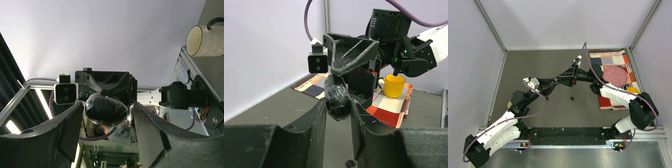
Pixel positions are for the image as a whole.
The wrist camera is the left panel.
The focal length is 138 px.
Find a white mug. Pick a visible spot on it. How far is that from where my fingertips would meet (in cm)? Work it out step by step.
Where the fingertips would meet: at (108, 103), depth: about 14.9 cm
White mug: at (204, 40), depth: about 36.2 cm
Ahead = object depth - fingertip depth = 36.2 - 14.9 = 21.3 cm
Right of the fingertips: about 25.2 cm
Down from the fingertips: about -14.0 cm
Straight-line distance = sqrt(ahead^2 + right^2 + down^2) = sqrt(21.3^2 + 25.2^2 + (-14.0)^2) = 35.8 cm
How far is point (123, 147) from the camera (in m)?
4.399
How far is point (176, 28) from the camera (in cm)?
61.1
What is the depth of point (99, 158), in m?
4.441
